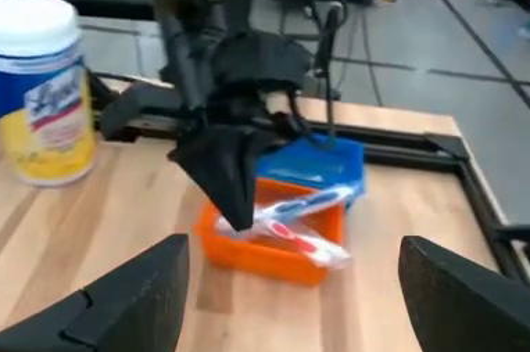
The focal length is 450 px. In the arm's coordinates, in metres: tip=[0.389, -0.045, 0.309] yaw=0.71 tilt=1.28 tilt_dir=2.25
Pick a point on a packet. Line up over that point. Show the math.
Packet: pixel (286, 225)
Spot straight below the gripper: below the picture
Error right in the picture ≈ 0.052 m
Error up in the picture ≈ 0.277 m
Picture right, in the arm's axes = (cos(yaw), sin(yaw)) = (cos(0.71), sin(0.71)) = (0.758, 0.652)
Picture up, in the arm's axes = (-sin(yaw), cos(yaw)) = (-0.652, 0.758)
Move = error right × picture right + error up × picture up = 0.052 × (0.758, 0.652) + 0.277 × (-0.652, 0.758) = (-0.141, 0.244) m
Goal = tip + move = (0.389, -0.045) + (-0.141, 0.244) = (0.248, 0.199) m
Length of the move = √((-0.141)² + 0.244²) = 0.282 m
Lined up already (within 0.02 m)? 0.282 ≥ 0.02, so no
